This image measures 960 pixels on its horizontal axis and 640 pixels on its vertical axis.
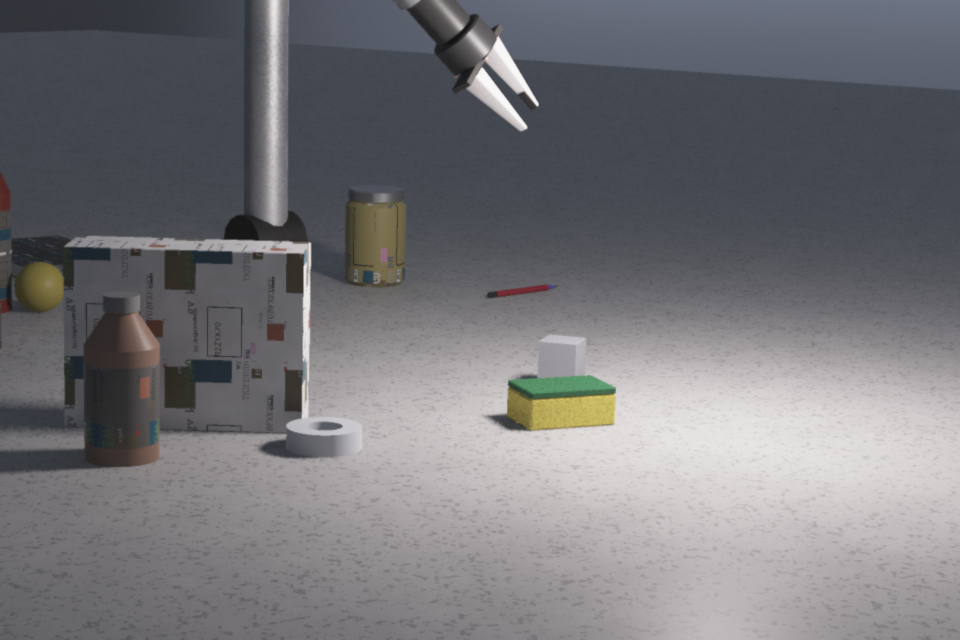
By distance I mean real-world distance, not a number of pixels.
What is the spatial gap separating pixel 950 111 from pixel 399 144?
1.916 metres

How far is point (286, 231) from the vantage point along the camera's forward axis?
2225 mm

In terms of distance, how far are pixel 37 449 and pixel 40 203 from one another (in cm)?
153.0

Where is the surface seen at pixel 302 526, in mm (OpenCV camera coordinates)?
(-132, 153, 1496)

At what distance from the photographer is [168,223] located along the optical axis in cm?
298.9

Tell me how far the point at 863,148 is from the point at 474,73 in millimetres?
2642

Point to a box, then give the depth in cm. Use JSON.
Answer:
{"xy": [201, 325], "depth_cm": 175.1}

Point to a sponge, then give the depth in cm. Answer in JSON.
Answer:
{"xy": [561, 402], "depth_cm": 180.9}

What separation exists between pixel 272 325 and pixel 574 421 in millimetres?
287

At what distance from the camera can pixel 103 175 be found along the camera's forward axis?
3.532 m

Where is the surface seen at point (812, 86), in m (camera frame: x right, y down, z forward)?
(1.027, -0.721, 6.235)

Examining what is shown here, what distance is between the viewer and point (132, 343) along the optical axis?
1632 millimetres

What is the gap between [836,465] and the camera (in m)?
1.716

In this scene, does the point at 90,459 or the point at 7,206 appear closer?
the point at 90,459

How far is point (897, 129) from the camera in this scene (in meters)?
4.864

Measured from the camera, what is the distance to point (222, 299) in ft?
5.730

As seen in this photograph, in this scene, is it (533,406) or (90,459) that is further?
(533,406)

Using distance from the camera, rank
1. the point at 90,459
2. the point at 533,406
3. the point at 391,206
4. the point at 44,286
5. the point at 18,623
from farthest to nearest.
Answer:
the point at 391,206 > the point at 44,286 > the point at 533,406 > the point at 90,459 > the point at 18,623

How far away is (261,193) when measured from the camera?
7.250ft
